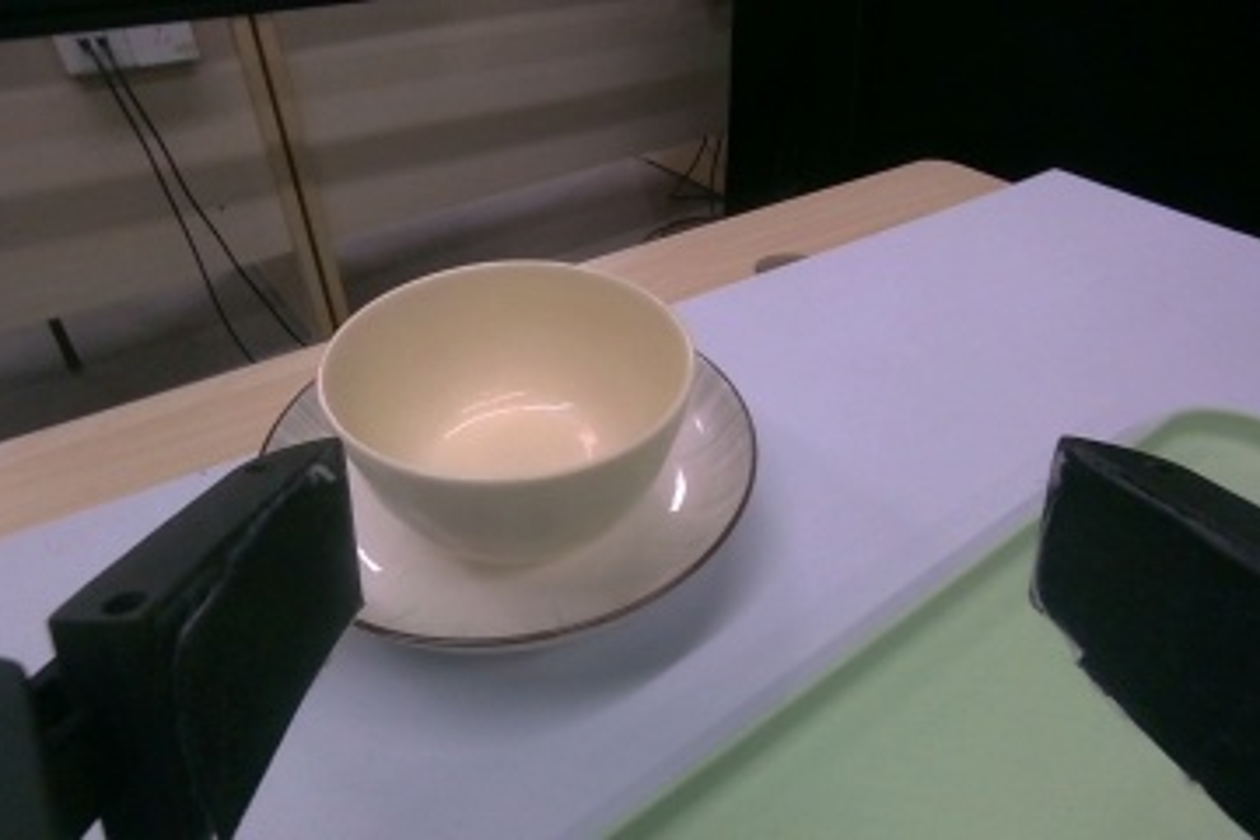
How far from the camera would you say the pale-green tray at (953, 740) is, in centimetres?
approximately 21.8cm

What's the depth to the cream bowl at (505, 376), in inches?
approximately 12.1in

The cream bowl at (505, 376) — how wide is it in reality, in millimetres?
approximately 115mm

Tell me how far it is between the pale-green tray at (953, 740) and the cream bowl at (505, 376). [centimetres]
approximately 20.1cm

